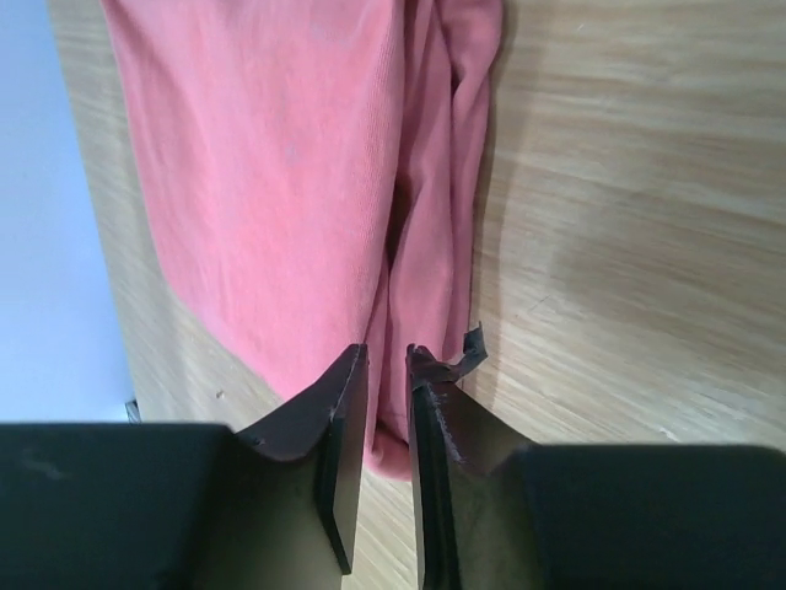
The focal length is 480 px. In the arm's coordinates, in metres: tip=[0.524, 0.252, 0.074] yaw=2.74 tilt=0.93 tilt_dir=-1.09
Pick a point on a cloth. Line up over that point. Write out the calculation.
Cloth: pixel (310, 132)
Spot straight below the gripper: (451, 325)
Error right in the picture ≈ -0.051 m
Error up in the picture ≈ 0.064 m
Picture right, in the arm's axes = (cos(yaw), sin(yaw)) = (cos(2.74), sin(2.74)) = (-0.920, 0.391)
Picture up, in the arm's axes = (-sin(yaw), cos(yaw)) = (-0.391, -0.920)
Move = error right · picture right + error up · picture up = -0.051 · (-0.920, 0.391) + 0.064 · (-0.391, -0.920) = (0.022, -0.079) m
New position = tip + move = (0.524, 0.252) + (0.022, -0.079) = (0.546, 0.173) m
Distance to move = √(0.022² + (-0.079)²) = 0.082 m
Lined up to begin with (within 0.02 m)? 0.082 ≥ 0.02, so no
